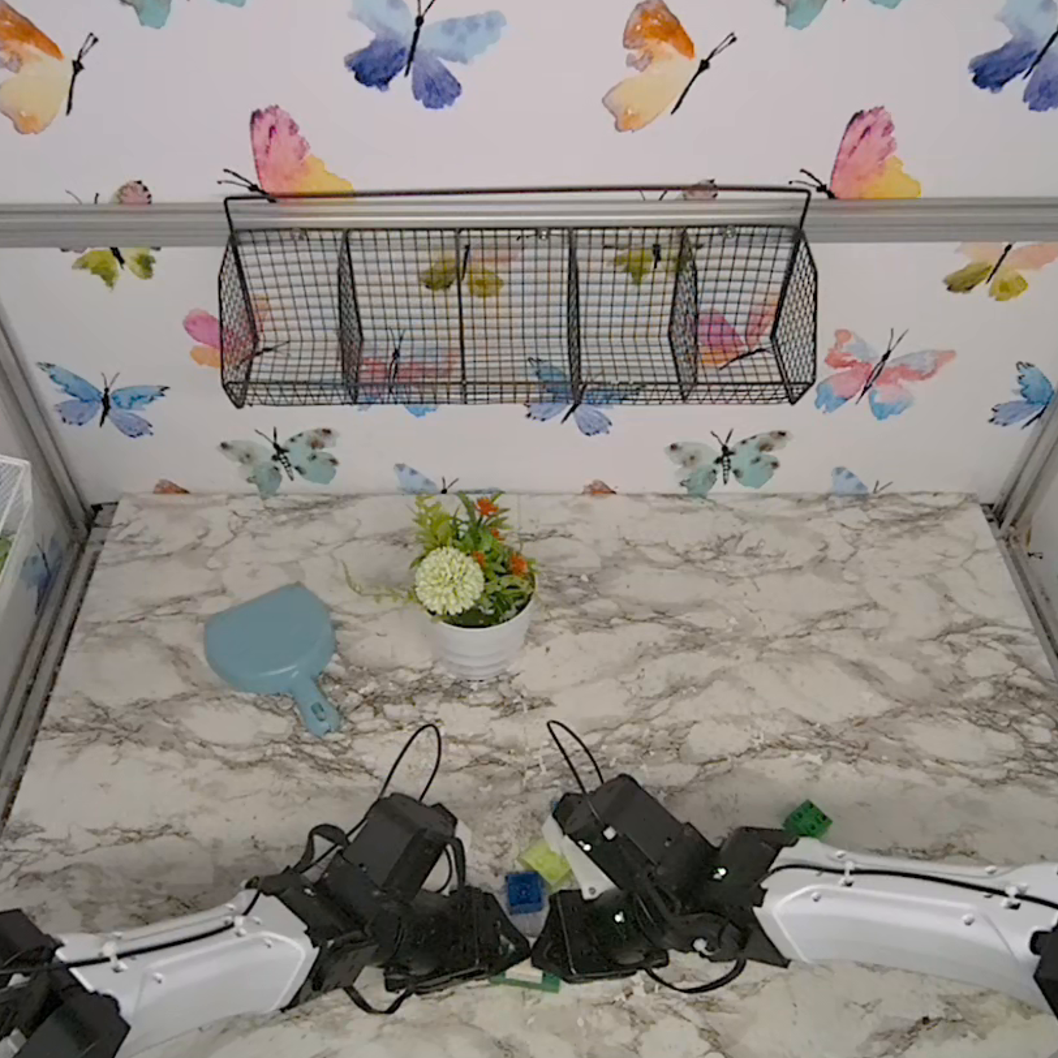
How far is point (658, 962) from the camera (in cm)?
73.9
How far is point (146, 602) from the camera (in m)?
1.148
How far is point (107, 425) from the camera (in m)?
1.167
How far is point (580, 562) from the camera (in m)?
1.194
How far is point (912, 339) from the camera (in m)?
1.085
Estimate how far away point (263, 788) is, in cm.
99.6
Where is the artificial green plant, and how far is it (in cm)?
(465, 570), 93.3 cm
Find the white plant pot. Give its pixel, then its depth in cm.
(474, 652), 103.4 cm
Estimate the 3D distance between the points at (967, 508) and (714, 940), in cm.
84.2
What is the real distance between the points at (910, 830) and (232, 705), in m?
0.707
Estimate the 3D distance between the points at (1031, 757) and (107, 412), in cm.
109.1
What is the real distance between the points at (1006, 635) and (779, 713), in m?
0.296
